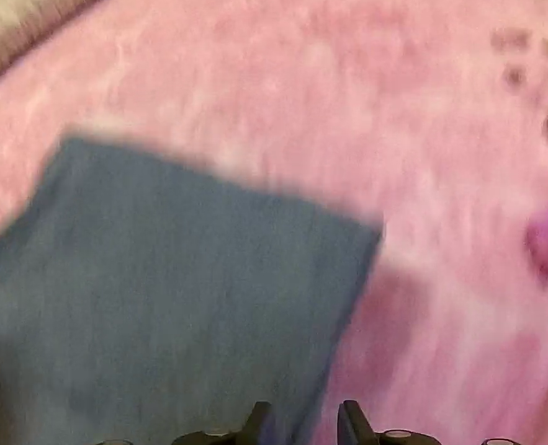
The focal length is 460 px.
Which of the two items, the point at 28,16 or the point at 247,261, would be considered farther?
the point at 28,16

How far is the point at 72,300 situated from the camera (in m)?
0.23

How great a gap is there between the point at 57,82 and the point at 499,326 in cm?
65.2

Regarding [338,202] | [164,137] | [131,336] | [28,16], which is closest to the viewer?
[131,336]

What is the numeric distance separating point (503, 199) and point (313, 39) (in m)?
0.30

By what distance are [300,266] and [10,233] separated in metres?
0.18

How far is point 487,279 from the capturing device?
0.24 m

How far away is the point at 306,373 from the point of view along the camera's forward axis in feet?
0.60

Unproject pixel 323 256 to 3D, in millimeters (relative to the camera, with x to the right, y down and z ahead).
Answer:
(22, 15, 208)

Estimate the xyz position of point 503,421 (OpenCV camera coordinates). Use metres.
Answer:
(0.112, 0.093, 0.190)

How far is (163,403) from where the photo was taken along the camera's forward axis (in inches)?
7.54

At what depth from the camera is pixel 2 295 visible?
0.24 m

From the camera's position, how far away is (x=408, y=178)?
0.31m

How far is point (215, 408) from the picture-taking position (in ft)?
0.61

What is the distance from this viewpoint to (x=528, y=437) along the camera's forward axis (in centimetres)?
18.1

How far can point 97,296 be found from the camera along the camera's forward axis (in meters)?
0.22

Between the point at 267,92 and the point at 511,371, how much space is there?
1.073 ft

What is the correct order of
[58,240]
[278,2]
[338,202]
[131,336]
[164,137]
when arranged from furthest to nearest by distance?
[278,2], [164,137], [338,202], [58,240], [131,336]

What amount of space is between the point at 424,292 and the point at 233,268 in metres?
0.11

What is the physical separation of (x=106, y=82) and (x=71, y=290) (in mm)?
416

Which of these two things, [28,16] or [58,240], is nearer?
[58,240]

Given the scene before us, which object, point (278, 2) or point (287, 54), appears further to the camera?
point (278, 2)

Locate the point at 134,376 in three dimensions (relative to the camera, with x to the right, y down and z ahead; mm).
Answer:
(-66, 69, 200)
